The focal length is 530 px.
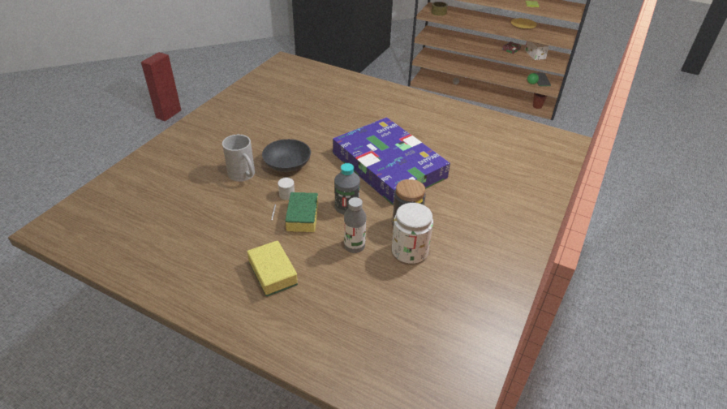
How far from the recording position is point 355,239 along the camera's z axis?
1221 millimetres

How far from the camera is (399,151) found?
1467 mm

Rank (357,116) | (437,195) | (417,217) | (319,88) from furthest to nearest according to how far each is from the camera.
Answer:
1. (319,88)
2. (357,116)
3. (437,195)
4. (417,217)

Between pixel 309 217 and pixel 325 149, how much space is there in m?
0.332

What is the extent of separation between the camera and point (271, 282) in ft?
3.704

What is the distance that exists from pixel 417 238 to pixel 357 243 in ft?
0.476

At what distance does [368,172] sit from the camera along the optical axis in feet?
4.637

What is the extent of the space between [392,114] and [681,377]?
1369 millimetres

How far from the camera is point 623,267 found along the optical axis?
7.403 feet

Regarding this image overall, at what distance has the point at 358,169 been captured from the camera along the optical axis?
4.768 feet

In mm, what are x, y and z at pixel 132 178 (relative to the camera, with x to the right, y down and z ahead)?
(-619, -69, 1432)

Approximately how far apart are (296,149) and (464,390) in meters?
0.821

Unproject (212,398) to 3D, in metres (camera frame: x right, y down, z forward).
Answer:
(-0.501, 0.644, 1.770)

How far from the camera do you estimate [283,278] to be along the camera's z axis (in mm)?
1139

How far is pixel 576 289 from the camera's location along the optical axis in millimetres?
2161

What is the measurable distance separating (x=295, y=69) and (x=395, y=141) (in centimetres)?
61.2

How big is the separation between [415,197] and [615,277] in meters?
1.387

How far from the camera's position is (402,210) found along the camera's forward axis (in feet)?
3.899

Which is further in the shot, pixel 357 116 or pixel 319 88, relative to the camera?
pixel 319 88

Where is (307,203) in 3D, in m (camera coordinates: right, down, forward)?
(-0.140, -0.003, 1.323)

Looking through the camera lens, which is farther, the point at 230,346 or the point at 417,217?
the point at 417,217

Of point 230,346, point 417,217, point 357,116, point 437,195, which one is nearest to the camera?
point 230,346
